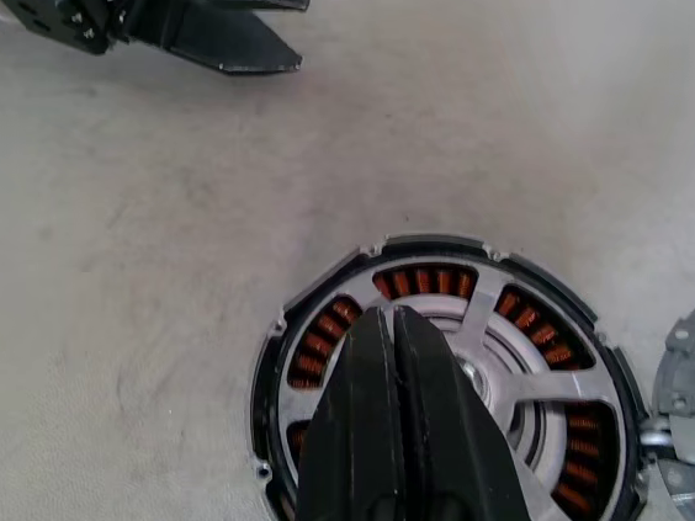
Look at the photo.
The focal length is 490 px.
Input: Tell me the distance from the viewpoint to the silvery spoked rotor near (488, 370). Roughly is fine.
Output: It's roughly 0.11 meters from the lens.
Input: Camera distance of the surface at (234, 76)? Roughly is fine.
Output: Maybe 0.21 meters.
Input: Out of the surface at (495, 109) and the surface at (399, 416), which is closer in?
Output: The surface at (399, 416) is nearer.
